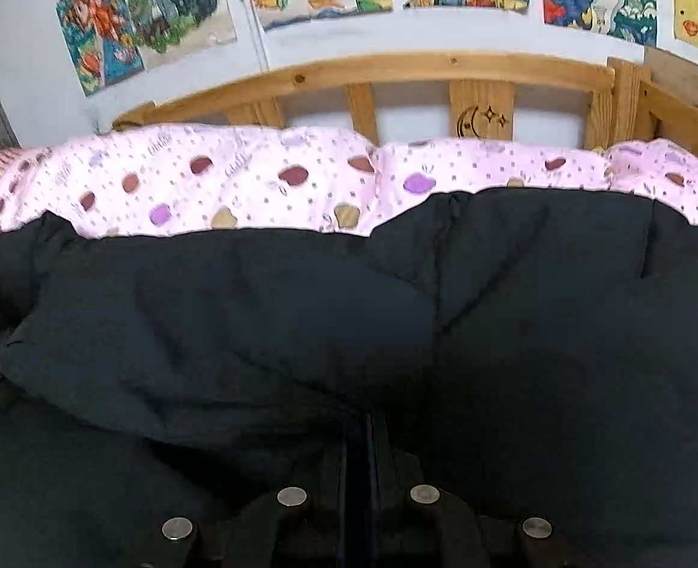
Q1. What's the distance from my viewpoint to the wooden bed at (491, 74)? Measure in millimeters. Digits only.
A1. 541

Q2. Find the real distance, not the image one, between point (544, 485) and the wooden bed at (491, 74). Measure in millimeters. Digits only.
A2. 654

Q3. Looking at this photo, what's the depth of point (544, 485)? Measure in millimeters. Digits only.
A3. 86

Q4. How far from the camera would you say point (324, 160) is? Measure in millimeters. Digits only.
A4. 230

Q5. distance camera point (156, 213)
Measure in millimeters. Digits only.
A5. 235

